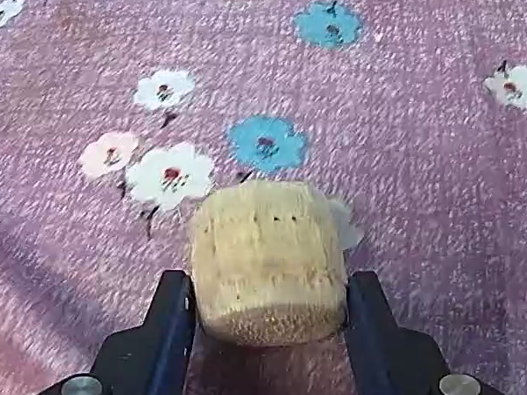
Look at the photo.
How far back from the lens is the pale short cylinder?
Answer: Depth: 106 millimetres.
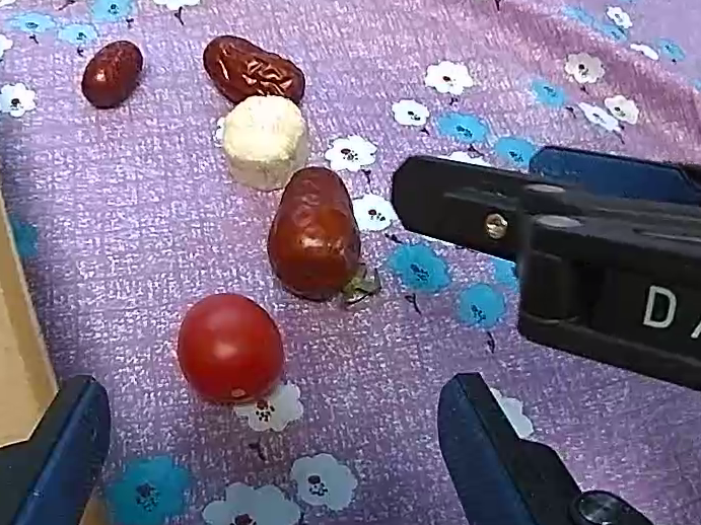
How far back from the lens is the large red date?
Answer: Depth: 189 millimetres.
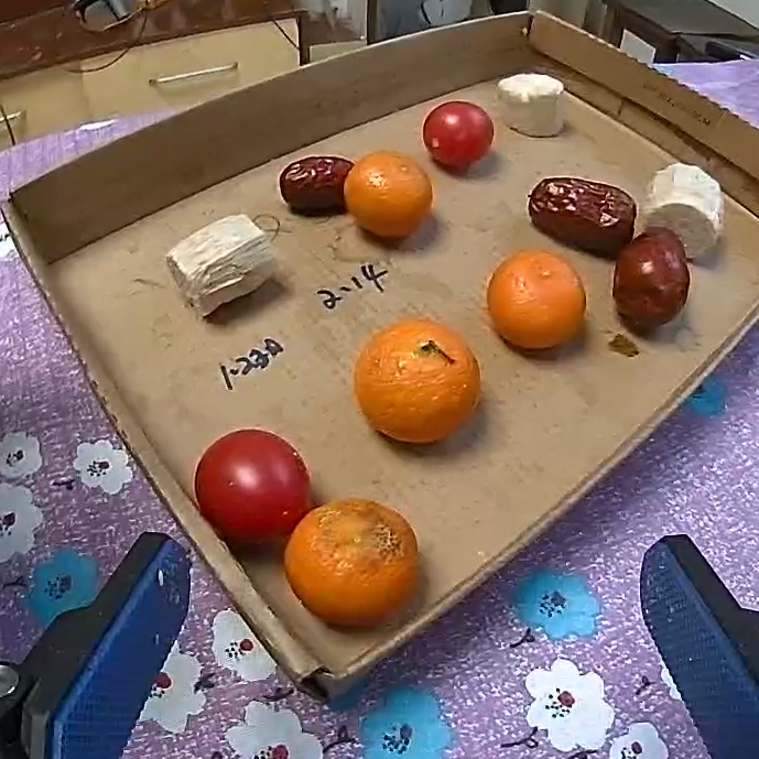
How far back from the lens is the tomato?
Answer: Depth: 161 millimetres.
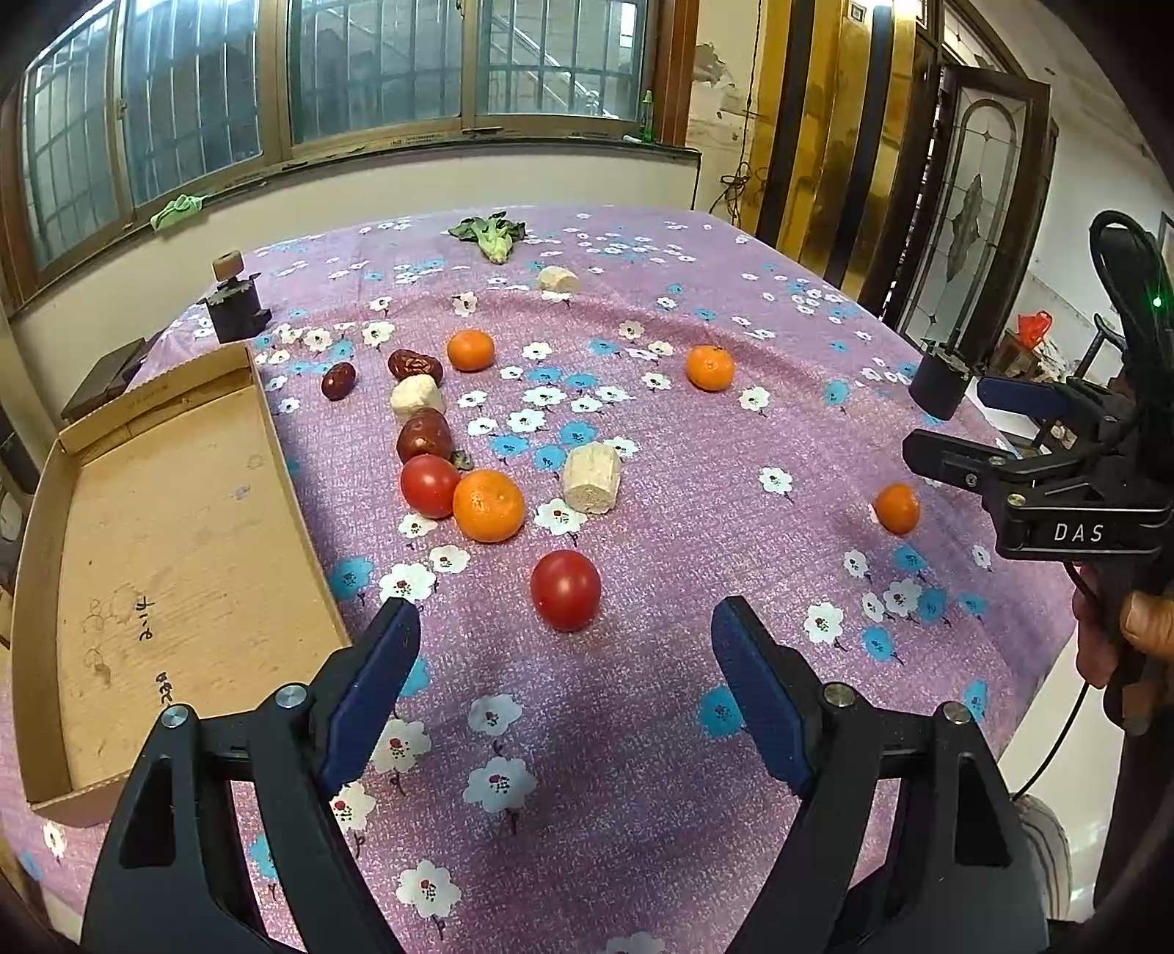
How far back from the lens is the round red tomato?
Answer: Depth: 171 millimetres.
